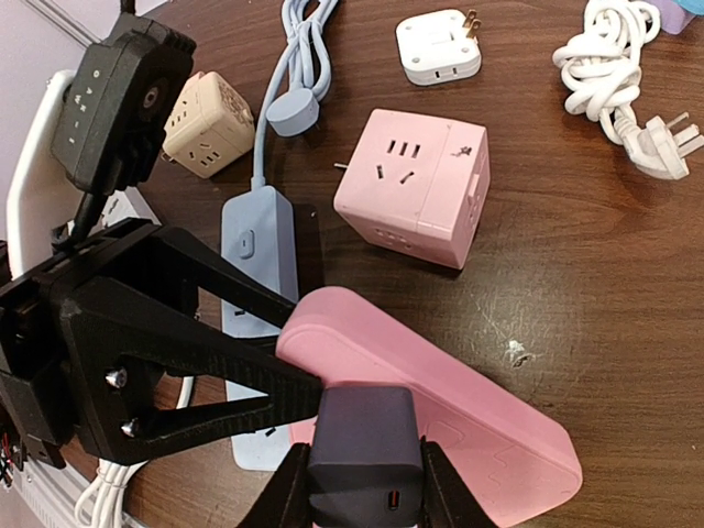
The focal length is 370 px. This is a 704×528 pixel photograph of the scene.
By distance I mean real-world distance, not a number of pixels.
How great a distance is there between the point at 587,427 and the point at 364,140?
188mm

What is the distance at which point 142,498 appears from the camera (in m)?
0.236

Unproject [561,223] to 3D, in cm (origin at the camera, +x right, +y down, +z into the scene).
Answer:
(11.5, -2.2, 18.9)

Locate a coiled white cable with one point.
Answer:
(616, 66)

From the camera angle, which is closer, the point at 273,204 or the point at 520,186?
the point at 520,186

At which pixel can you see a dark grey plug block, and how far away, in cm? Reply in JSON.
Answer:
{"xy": [363, 446], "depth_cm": 8.1}

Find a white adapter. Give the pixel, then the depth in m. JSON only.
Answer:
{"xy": [440, 46], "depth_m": 0.231}

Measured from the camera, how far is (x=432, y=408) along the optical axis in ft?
0.354

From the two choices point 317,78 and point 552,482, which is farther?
point 317,78

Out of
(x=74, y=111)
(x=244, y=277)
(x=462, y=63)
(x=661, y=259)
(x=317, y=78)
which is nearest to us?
(x=74, y=111)

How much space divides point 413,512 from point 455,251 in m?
0.121

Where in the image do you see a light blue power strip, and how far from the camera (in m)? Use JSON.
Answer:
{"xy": [261, 237], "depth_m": 0.223}

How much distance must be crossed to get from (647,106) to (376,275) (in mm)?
219

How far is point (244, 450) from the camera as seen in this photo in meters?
0.188

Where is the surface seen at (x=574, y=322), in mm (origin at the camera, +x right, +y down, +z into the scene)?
(115, 32, 173)

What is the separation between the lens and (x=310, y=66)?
0.827 feet

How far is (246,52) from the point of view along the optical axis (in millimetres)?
334

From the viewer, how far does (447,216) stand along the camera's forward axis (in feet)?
0.499

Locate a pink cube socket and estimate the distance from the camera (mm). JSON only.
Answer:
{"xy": [413, 187], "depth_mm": 161}

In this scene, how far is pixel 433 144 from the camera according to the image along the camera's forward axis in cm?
16.3

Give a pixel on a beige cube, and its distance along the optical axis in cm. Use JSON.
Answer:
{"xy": [207, 123], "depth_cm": 24.0}

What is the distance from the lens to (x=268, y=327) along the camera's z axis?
0.201m

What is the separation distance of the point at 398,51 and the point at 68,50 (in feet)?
2.633
